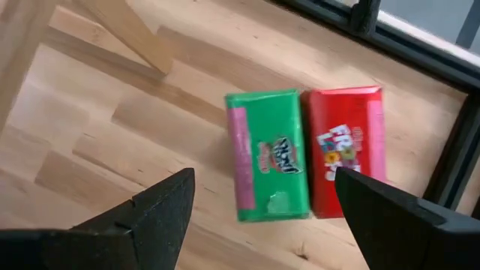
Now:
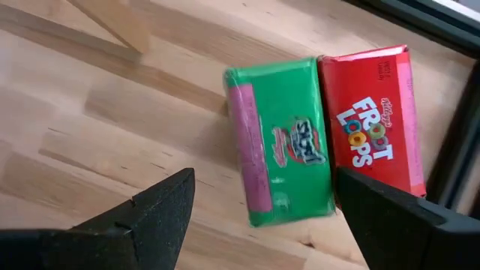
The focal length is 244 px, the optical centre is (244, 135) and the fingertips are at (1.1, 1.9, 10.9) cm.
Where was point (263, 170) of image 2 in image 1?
[249, 175]
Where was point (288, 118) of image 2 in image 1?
[272, 136]
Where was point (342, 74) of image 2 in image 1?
[324, 105]
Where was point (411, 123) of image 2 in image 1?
[378, 149]
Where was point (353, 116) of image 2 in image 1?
[330, 139]
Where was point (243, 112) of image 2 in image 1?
[236, 128]
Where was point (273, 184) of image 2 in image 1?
[257, 186]
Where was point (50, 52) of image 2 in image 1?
[89, 69]
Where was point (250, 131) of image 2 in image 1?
[241, 143]
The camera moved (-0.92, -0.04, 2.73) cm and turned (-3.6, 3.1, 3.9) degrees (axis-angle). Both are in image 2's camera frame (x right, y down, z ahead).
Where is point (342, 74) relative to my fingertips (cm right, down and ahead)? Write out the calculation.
Same point in image 1: (324, 105)
Lens distortion: small
Without the rotation = (324, 105) rotated by (3.6, -3.1, -3.9) degrees = (308, 85)
Shift in x = 308 - 342 = -34 px
Pixels from centre = 308 - 244 = 64 px
Depth = (focal length * move right - pixels from centre * move ahead) / shift = (244 * (-0.92) - 64 * 2.73) / (-34) = (-224.48 - 174.72) / (-34) = -399.2 / (-34) = 11.7 cm
Right of the camera = (x - centre x) * depth / focal length = (342 - 244) * 11.7 / 244 = 4.7 cm
Down from the camera = (y - centre y) * depth / focal length = (74 - 135) * 11.7 / 244 = -2.9 cm
From the fingertips = (right, down, depth) - fingertips = (4.7, -2.9, 11.7) - (1.1, 1.9, 10.9) = (3.6, -4.8, 0.8) cm
Between the fingers? no
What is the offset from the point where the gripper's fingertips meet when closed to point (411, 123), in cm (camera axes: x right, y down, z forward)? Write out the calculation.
Same point in image 1: (378, 149)
Lens distortion: small
Without the rotation = (378, 149) rotated by (3.6, -3.1, -3.9) degrees = (361, 125)
Shift in x = 361 - 411 = -50 px
Pixels from centre = 361 - 244 = 117 px
Depth = (focal length * move right - pixels from centre * move ahead) / shift = (244 * (-0.92) - 117 * 2.73) / (-50) = (-224.48 - 319.41) / (-50) = -543.89 / (-50) = 10.9 cm
Right of the camera = (x - centre x) * depth / focal length = (411 - 244) * 10.9 / 244 = 7.5 cm
Down from the camera = (y - centre y) * depth / focal length = (123 - 135) * 10.9 / 244 = -0.5 cm
From the fingertips = (right, down, depth) - fingertips = (7.5, -0.5, 10.9) - (1.1, 1.9, 10.9) = (6.4, -2.4, 0.0) cm
Between the fingers? no
